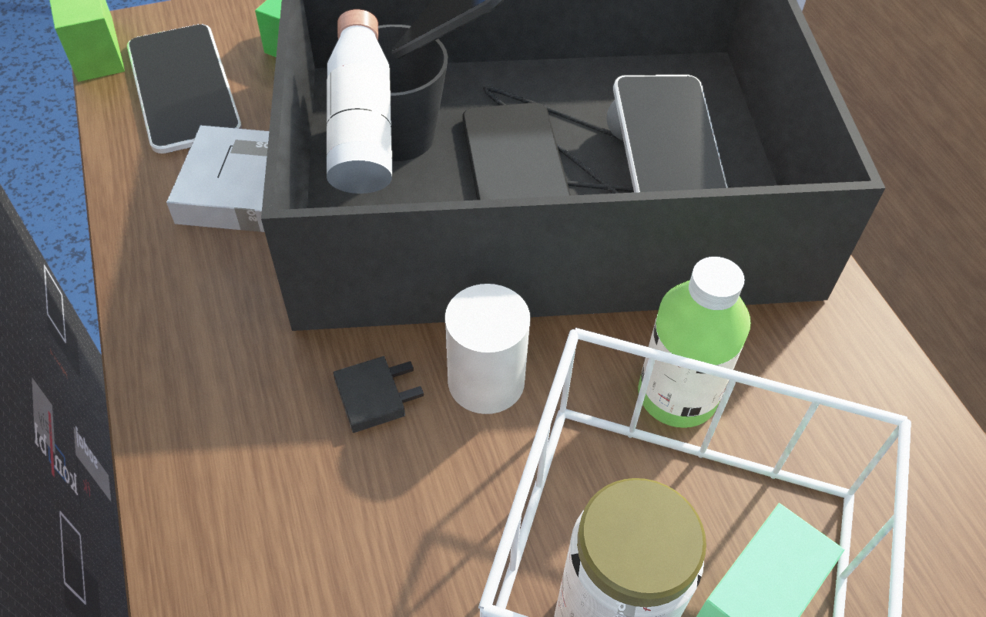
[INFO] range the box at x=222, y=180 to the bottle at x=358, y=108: 15cm
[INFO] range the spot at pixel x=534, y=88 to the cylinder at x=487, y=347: 34cm
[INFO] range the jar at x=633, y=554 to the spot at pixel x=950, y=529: 28cm
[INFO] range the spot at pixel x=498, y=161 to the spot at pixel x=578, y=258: 16cm
